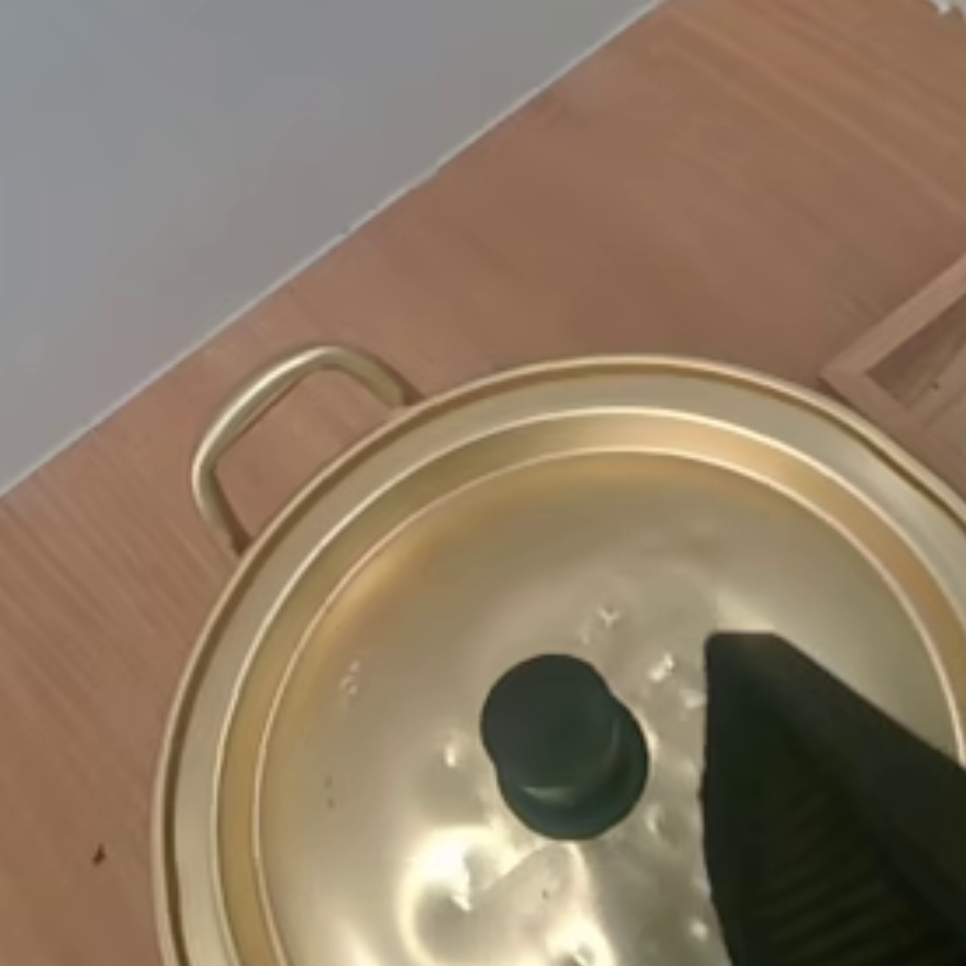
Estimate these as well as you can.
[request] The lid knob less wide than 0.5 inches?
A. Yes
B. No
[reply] B. No
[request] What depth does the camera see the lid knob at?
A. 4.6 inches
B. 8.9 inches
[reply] B. 8.9 inches
